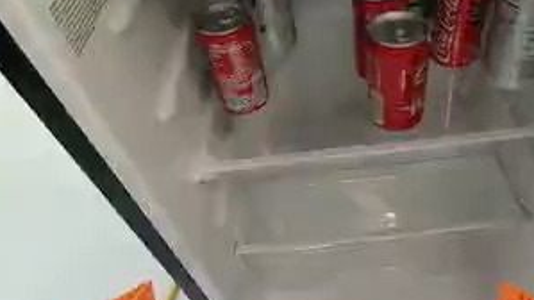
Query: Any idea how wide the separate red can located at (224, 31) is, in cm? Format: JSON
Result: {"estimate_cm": 5.2}
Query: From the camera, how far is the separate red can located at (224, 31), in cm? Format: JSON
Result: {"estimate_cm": 39.9}
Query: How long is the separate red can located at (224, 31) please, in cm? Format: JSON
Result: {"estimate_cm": 10.7}
